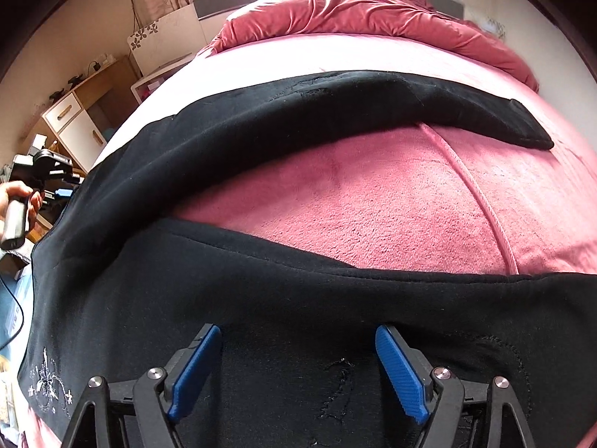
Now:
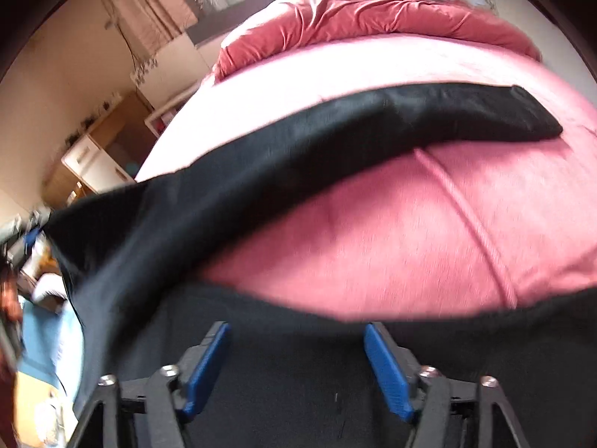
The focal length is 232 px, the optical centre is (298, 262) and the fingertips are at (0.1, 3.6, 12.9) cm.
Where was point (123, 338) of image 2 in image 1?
[78, 285]
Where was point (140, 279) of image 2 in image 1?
[107, 218]
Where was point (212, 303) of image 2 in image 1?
[191, 242]
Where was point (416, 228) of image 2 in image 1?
[424, 187]
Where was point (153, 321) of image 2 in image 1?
[119, 262]
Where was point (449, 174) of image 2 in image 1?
[453, 150]
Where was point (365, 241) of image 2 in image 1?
[373, 192]
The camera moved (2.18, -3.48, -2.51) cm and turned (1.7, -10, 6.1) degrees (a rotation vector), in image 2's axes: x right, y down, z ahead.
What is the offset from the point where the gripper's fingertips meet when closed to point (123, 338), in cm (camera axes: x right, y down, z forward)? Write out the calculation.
In image 1: (78, 285)
Lens distortion: too large to triangulate
Depth ~ 18.2 cm
Right of the camera ~ -18.5 cm
Down from the camera ~ 8.0 cm
From the fingertips = (right, down, depth) - fingertips = (-18.5, 8.0, 18.2) - (0.1, 3.6, 12.9) = (-18.6, 4.4, 5.3) cm
Between the fingers? no
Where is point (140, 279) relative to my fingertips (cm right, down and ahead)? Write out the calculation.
In image 1: (107, 218)
Lens distortion: too large to triangulate
Depth ~ 17.7 cm
Right of the camera ~ -14.6 cm
Down from the camera ~ 1.6 cm
From the fingertips = (right, down, depth) - fingertips = (-14.6, 1.6, 17.7) - (0.1, 3.6, 12.9) = (-14.7, -2.0, 4.8) cm
Between the fingers? no
